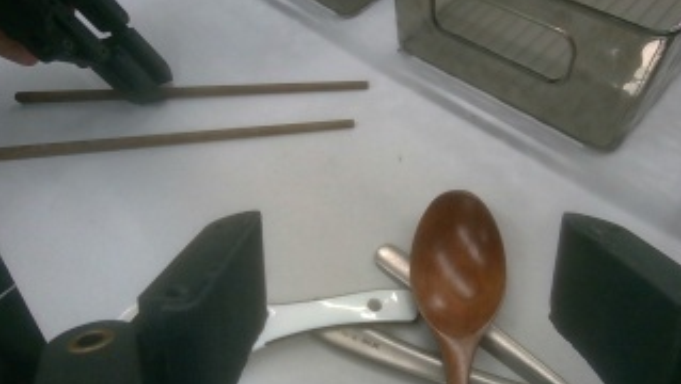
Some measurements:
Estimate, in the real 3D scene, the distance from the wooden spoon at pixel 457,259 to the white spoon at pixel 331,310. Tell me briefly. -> 2.3 inches
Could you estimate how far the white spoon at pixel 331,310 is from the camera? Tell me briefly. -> Roughly 7.9 inches from the viewpoint.
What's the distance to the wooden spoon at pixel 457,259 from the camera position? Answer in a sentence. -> That's 7.6 inches.
